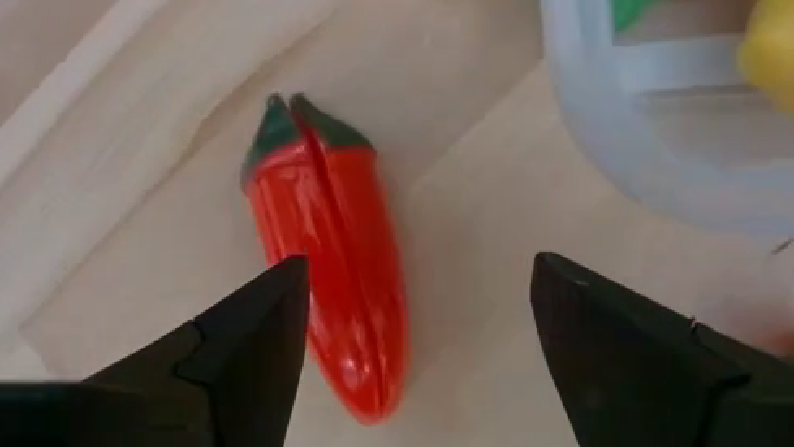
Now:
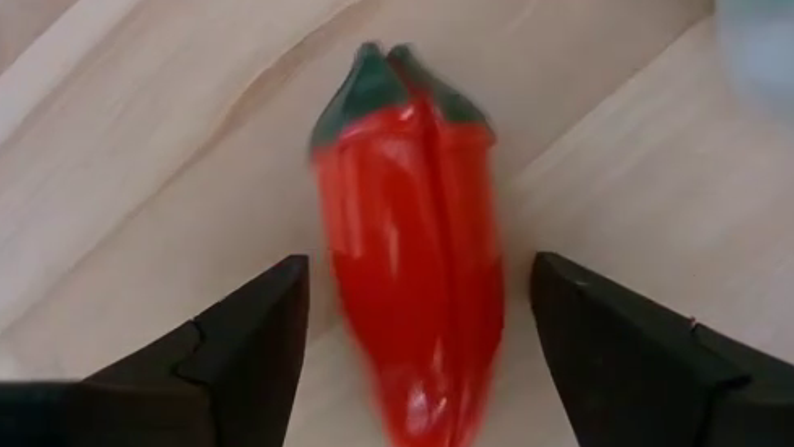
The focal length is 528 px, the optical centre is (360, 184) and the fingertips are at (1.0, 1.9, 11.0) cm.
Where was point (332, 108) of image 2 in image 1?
[252, 146]
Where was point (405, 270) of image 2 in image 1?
[314, 257]
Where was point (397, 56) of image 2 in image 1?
[294, 103]
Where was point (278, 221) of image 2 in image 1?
[231, 227]
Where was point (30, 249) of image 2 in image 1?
[39, 257]
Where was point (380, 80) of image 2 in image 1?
[281, 124]
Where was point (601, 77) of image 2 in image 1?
[475, 102]
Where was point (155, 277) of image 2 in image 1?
[141, 276]
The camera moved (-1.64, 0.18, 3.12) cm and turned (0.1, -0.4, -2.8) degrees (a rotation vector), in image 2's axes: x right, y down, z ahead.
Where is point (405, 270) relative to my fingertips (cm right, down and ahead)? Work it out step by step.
In image 1: (314, 257)
Lens distortion: small
Without the rotation = (314, 257) rotated by (-0.1, 0.4, 2.8) degrees = (314, 256)
Shift in x = 314 - 405 = -91 px
Pixels from centre = 314 - 360 = -46 px
Depth = (focal length · move right - pixels from centre · move ahead) / shift = (528 · (-1.64) - (-46) · 3.12) / (-91) = (-865.92 - (-143.52)) / (-91) = -722.4 / (-91) = 7.9 cm
Right of the camera = (x - centre x) · depth / focal length = (405 - 360) · 7.9 / 528 = 0.7 cm
Down from the camera = (y - centre y) · depth / focal length = (270 - 184) · 7.9 / 528 = 1.3 cm
From the fingertips = (right, down, depth) - fingertips = (0.7, 1.3, 7.9) - (1.0, 1.9, 11.0) = (-0.3, -0.6, -3.1) cm
Between the fingers? maybe
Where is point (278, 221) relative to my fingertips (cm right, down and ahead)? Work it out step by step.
In image 1: (231, 227)
Lens distortion: small
Without the rotation = (231, 227) rotated by (-0.1, 0.4, 2.8) degrees = (233, 222)
Shift in x = 233 - 278 = -45 px
Pixels from centre = 233 - 360 = -127 px
Depth = (focal length · move right - pixels from centre · move ahead) / shift = (528 · (-1.64) - (-127) · 3.12) / (-45) = (-865.92 - (-396.24)) / (-45) = -469.68 / (-45) = 10.4 cm
Right of the camera = (x - centre x) · depth / focal length = (278 - 360) · 10.4 / 528 = -1.6 cm
Down from the camera = (y - centre y) · depth / focal length = (221 - 184) · 10.4 / 528 = 0.7 cm
From the fingertips = (right, down, depth) - fingertips = (-1.6, 0.7, 10.4) - (1.0, 1.9, 11.0) = (-2.6, -1.2, -0.6) cm
Between the fingers? maybe
